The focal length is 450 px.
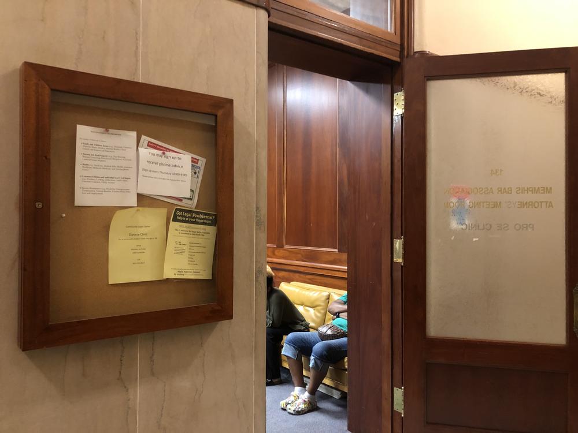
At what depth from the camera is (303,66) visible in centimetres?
214

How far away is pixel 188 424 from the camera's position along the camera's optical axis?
1241 mm

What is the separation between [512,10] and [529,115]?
87 cm

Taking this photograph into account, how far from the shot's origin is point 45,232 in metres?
0.99

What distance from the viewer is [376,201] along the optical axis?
90.7 inches

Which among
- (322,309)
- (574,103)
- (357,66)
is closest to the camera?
(574,103)

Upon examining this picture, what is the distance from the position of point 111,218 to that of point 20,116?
296mm

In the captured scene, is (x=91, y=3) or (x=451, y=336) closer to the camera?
(x=91, y=3)

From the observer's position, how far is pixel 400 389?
2162 mm

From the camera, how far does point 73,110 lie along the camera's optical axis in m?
1.05

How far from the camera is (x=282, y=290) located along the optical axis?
4.65 meters

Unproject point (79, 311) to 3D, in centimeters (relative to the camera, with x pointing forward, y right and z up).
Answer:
(106, -50, -23)

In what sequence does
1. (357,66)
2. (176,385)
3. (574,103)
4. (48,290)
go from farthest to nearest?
1. (357,66)
2. (574,103)
3. (176,385)
4. (48,290)

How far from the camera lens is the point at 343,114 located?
8.70 ft

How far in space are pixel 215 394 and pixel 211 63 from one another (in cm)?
96

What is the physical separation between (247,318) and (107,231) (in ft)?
1.66

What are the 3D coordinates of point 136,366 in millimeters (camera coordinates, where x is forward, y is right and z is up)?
(1161, -397, -391)

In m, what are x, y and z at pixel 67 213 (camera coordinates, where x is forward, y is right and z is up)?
(1.04, -0.52, 0.01)

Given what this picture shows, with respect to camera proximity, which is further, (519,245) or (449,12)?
(449,12)

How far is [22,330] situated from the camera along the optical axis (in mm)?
968

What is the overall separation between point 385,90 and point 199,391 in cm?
167

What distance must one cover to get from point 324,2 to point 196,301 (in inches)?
53.8
